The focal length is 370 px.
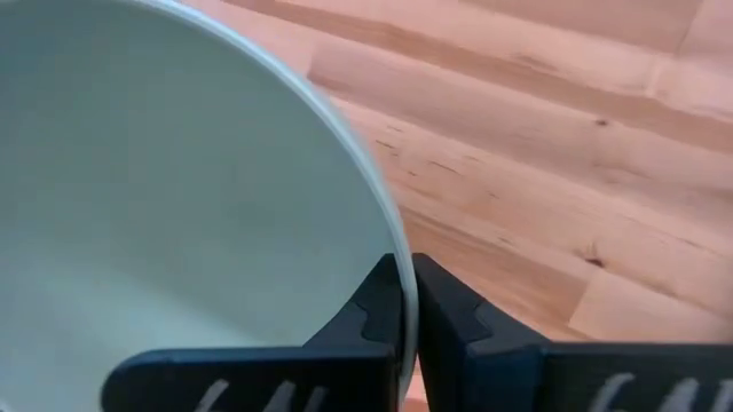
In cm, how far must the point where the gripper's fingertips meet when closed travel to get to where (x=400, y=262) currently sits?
1.8

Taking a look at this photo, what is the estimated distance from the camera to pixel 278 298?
0.422 ft

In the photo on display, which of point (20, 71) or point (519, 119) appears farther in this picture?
point (519, 119)

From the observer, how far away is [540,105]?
250 millimetres

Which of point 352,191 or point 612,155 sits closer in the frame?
point 352,191

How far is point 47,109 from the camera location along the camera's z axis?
11.3 cm

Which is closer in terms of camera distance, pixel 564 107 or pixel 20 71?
pixel 20 71

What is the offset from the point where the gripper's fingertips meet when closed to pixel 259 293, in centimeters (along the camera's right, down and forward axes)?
(-5.1, 1.2, 2.2)

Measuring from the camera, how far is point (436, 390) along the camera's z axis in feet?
0.25

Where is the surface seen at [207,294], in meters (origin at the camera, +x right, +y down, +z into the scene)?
(-0.061, 0.032, 0.136)

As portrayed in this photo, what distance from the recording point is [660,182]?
0.23m

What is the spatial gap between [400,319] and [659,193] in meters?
0.24

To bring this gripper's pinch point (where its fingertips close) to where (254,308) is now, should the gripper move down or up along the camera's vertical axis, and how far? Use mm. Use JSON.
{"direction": "down", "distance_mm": 18}

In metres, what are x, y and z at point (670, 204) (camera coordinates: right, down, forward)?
(0.186, -0.001, 0.231)

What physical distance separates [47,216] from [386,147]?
8.06 inches

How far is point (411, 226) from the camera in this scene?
283 millimetres

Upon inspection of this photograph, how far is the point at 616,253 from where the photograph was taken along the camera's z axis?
243 millimetres

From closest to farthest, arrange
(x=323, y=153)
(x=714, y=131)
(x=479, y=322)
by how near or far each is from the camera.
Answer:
(x=479, y=322) < (x=323, y=153) < (x=714, y=131)

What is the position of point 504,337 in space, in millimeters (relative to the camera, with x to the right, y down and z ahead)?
(22, 22, 61)

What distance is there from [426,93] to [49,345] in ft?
0.81

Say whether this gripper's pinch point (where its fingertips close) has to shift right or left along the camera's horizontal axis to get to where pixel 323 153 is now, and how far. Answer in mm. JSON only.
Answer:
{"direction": "left", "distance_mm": 24}

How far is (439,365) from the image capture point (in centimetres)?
7.3

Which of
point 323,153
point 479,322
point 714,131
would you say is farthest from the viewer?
point 714,131

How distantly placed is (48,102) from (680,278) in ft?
1.07

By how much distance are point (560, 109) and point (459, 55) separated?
78 millimetres

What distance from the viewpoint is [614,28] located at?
23.3 centimetres

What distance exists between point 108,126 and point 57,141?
1.8cm
